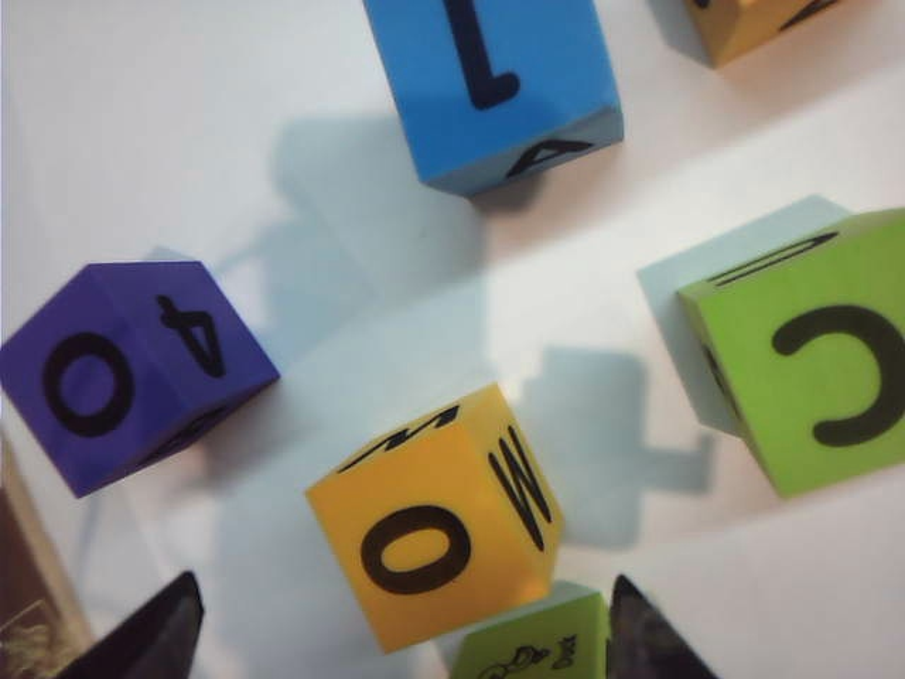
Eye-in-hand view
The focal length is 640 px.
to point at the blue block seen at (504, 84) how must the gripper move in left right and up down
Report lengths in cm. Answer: 1.7 centimeters right and 5.9 centimeters up
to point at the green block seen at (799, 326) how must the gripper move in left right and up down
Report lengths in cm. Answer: 8.1 centimeters right and 1.4 centimeters up
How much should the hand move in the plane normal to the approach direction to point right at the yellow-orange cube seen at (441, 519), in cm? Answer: 0.3 centimeters right and 4.2 centimeters down
